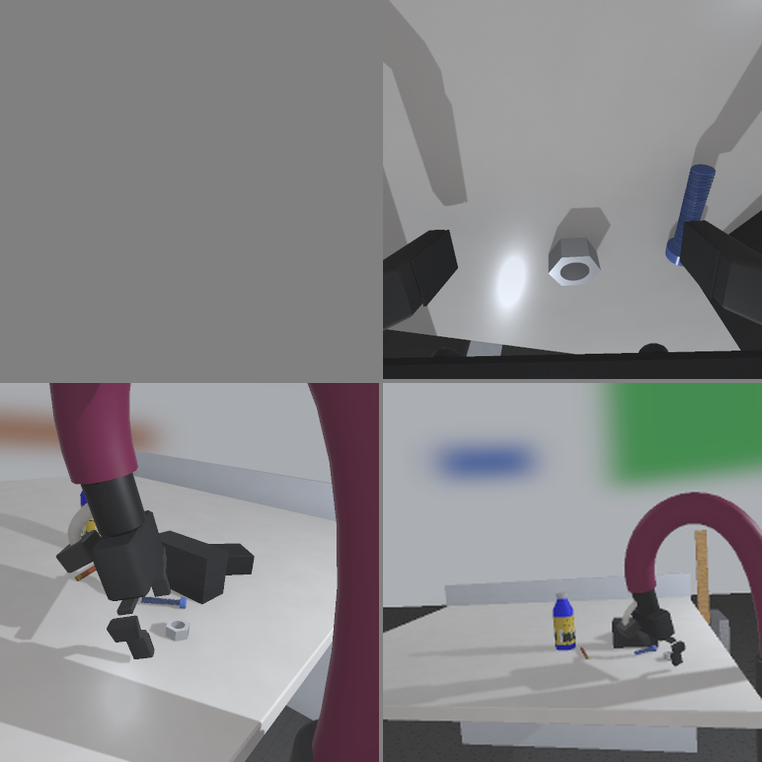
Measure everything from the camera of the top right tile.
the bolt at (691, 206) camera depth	9.9 cm.
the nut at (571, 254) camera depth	10.9 cm.
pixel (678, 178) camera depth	10.3 cm.
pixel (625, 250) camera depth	13.0 cm.
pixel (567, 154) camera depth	9.0 cm.
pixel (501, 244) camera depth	11.7 cm.
